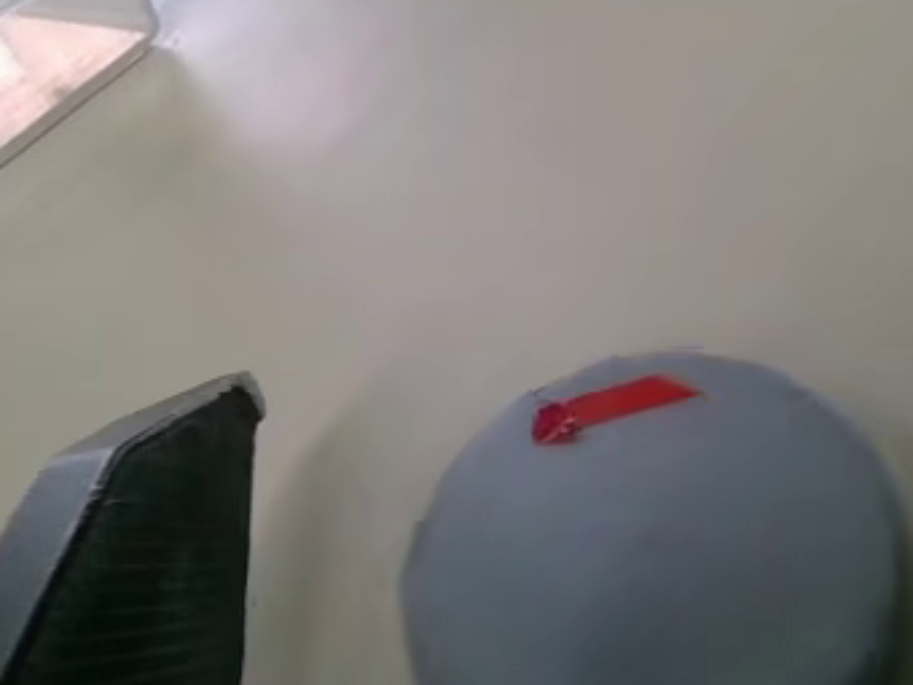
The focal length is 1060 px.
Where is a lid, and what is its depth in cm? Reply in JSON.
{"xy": [656, 570], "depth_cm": 8.5}
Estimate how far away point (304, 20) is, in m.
0.224
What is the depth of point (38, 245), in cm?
19.1
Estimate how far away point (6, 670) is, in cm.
6.0
